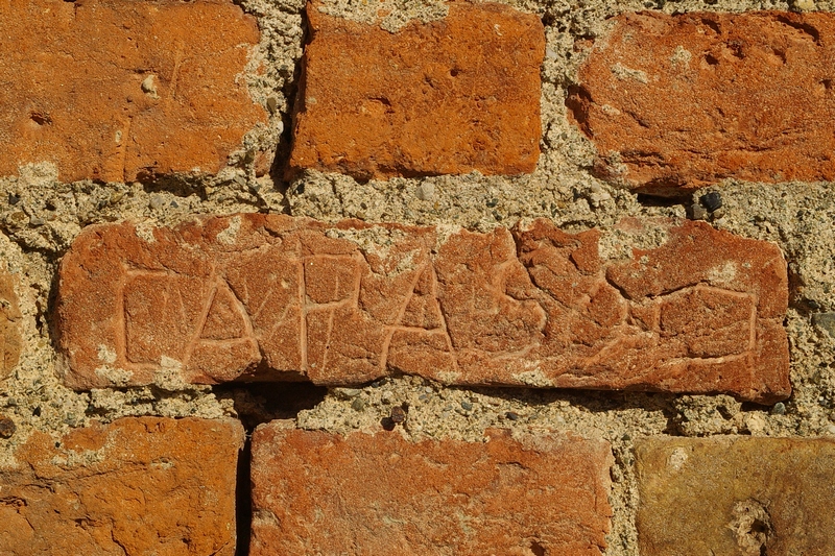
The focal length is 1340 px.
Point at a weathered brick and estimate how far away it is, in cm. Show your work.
Position in the image: (427, 308)
Endpoints: (62, 297), (782, 313)
Apparent size = √((782 - 62)² + (313 - 297)²) = 720 px
Physical size ≈ 26.5 cm
Distance = focal length · physical size / apparent size = 1340 · 26.5 / 720 = 49.3 cm
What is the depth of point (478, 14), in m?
0.502
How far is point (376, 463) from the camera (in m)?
0.492
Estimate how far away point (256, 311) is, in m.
0.492
